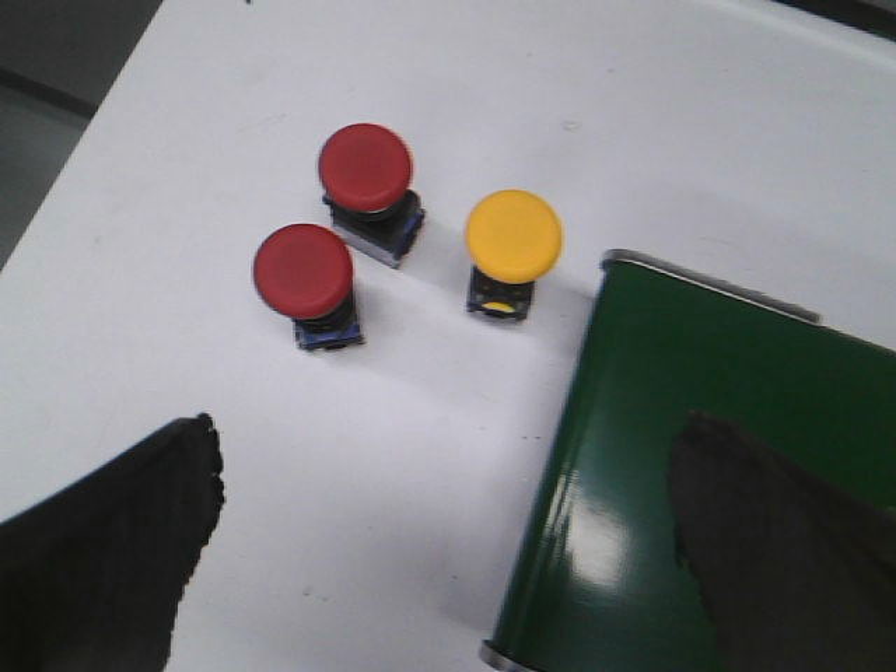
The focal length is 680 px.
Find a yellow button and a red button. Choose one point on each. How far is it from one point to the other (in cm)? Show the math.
Yellow button: pixel (514, 231), depth ≈ 26.7 cm
Red button: pixel (366, 164), depth ≈ 27.5 cm
Difference in the image plane ≈ 6.5 cm
Depth difference = 27.5 - 26.7 = 0.8 cm
Total distance = √(difference in the image plane² + depth difference²) = √(6.5² + 0.8²) = 6.5 cm
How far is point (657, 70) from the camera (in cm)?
37.2
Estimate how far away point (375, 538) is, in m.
0.305
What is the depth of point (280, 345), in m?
0.330
